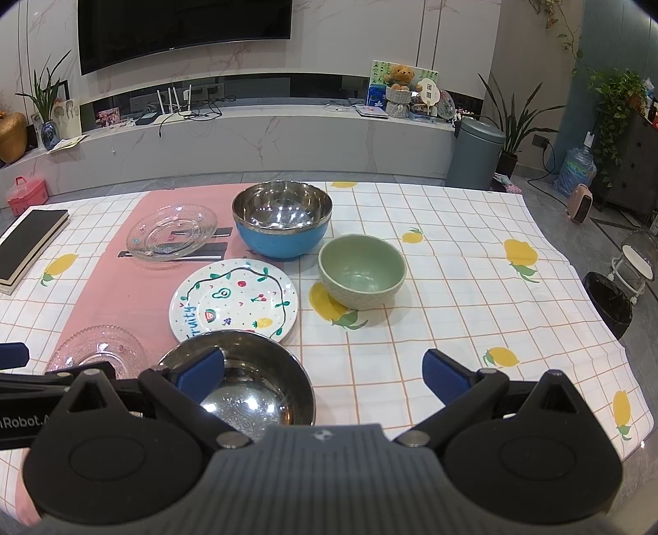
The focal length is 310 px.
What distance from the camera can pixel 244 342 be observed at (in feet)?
0.778

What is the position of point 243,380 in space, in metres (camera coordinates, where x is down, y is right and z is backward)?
(0.084, -0.067, -0.238)

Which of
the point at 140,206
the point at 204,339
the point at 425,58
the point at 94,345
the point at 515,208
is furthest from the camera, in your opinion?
the point at 425,58

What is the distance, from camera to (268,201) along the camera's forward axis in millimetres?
418

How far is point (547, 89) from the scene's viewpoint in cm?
138.4

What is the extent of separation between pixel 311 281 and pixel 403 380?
0.168 meters

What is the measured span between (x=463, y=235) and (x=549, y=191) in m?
2.042

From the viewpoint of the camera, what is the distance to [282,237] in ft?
1.157

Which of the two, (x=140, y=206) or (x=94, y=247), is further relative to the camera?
(x=140, y=206)

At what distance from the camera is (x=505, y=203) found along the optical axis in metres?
0.592

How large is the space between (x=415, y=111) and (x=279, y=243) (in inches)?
59.23

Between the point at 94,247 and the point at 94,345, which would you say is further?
the point at 94,247

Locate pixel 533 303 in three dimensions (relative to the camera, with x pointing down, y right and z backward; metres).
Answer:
(0.039, 0.311, -0.383)

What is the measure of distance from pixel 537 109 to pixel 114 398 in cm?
229.6

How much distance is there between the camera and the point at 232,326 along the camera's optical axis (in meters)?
0.321

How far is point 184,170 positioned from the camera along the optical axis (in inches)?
56.70

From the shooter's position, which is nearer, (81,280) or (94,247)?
(81,280)

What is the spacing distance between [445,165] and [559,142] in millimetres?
1212

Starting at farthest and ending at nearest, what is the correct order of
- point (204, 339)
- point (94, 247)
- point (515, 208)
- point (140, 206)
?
point (515, 208) > point (140, 206) > point (94, 247) > point (204, 339)

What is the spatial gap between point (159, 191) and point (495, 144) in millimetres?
1436

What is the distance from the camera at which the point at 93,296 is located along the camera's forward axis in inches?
13.28

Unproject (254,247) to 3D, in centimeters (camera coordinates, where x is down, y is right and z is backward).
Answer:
(-3.8, -8.8, -38.2)

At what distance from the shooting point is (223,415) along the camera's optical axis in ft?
0.713
